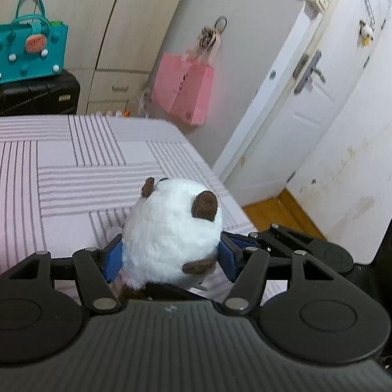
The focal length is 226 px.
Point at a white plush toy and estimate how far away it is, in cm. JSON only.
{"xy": [172, 234], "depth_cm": 11.7}
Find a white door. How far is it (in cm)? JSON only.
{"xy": [297, 99], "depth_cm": 79.8}
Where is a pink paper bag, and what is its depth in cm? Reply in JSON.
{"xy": [184, 87], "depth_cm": 89.2}
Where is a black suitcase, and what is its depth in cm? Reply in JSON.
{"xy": [36, 95], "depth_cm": 64.3}
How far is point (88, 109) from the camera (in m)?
1.098
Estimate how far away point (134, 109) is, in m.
1.182
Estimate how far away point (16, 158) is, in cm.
24.1
